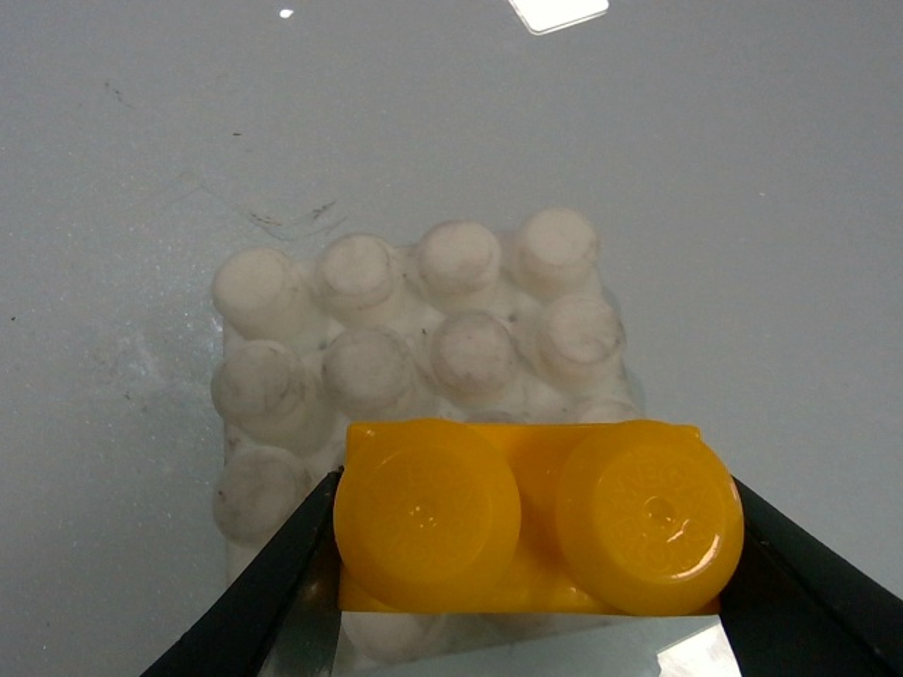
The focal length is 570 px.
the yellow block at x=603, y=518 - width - 1.1 inches
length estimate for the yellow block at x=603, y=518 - 2.1 inches
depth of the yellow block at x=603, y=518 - 2.9 inches
